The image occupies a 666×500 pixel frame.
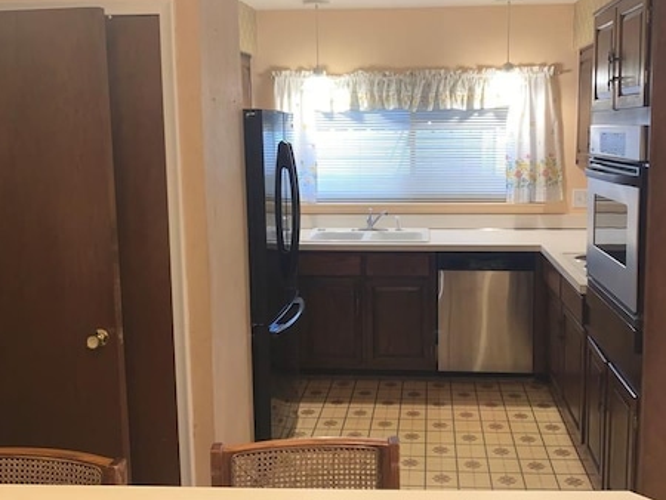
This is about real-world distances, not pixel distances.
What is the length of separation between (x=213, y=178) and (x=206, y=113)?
238 millimetres

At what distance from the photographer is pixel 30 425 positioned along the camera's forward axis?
2.61m

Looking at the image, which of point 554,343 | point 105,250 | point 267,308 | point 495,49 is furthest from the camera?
point 495,49

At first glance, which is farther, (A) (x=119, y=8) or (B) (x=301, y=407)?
(B) (x=301, y=407)

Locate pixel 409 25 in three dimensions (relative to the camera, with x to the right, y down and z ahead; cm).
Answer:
(50, -146, 463)

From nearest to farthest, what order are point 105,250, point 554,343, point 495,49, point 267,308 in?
point 105,250, point 267,308, point 554,343, point 495,49

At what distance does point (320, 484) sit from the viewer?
1.54m

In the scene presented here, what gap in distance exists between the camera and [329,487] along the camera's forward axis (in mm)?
1548

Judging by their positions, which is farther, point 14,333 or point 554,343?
point 554,343

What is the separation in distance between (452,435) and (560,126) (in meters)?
2.14

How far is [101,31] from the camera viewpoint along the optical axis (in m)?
2.30

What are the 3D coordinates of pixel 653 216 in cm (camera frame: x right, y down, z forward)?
(97, -10, 212)

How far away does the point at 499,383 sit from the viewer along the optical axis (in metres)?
4.32

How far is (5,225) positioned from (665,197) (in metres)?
2.12

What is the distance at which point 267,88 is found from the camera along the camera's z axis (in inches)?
189

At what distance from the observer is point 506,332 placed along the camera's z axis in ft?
13.8

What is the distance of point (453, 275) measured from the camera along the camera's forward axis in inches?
164

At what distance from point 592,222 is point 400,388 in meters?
1.92

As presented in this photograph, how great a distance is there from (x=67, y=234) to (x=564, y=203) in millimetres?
3272

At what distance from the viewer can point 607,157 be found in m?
2.49

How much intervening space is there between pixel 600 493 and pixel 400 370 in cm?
308

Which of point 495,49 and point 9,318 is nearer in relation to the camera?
point 9,318

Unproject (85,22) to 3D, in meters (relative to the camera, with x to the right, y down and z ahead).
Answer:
(-0.78, -0.72, 2.29)
